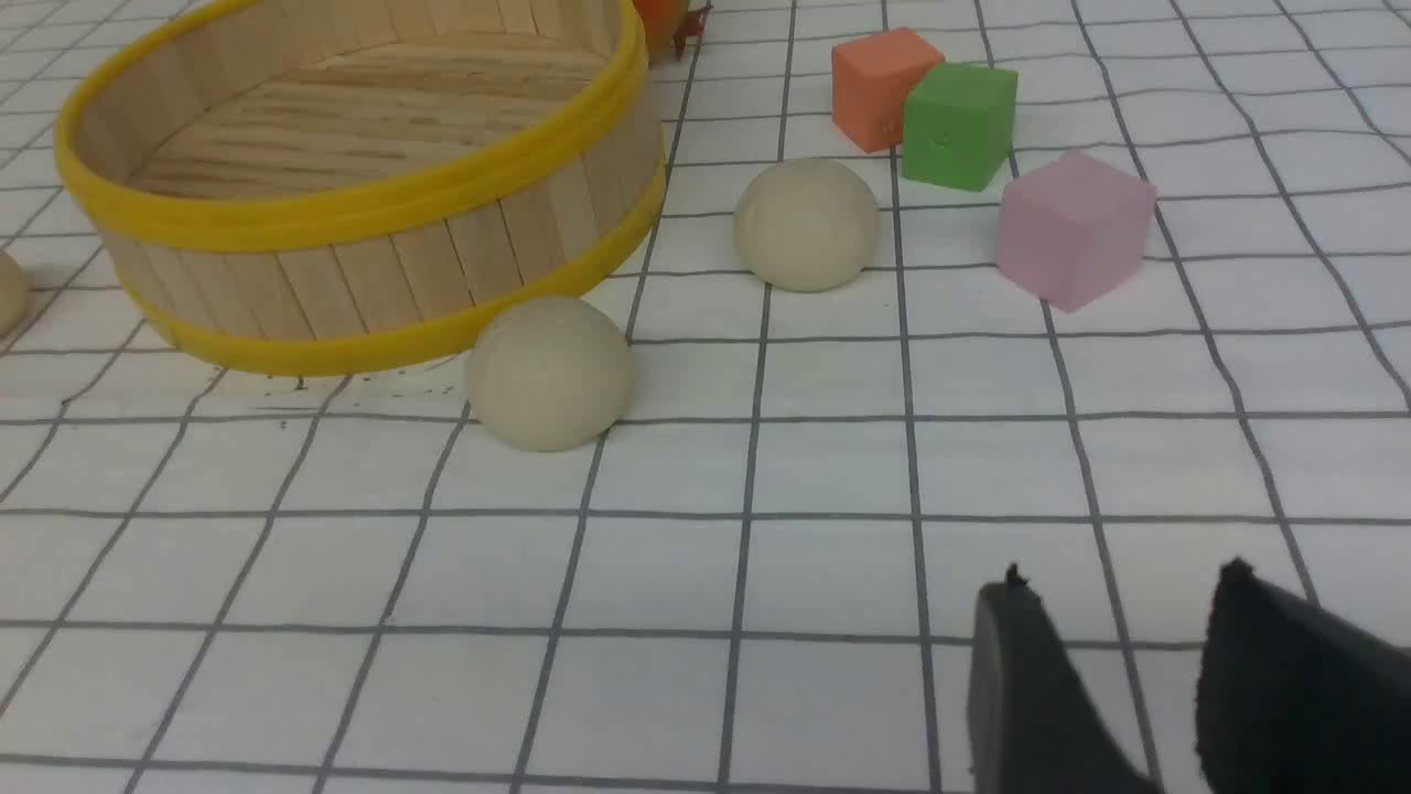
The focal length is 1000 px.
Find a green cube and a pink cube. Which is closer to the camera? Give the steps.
Green cube: at (957, 124), depth ~ 38.0 cm
Pink cube: at (1075, 231), depth ~ 31.8 cm
Depths: 31.8 < 38.0
Closer to the camera: pink cube
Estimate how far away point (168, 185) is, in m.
0.397
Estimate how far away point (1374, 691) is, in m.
0.086
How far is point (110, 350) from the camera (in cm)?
41.8
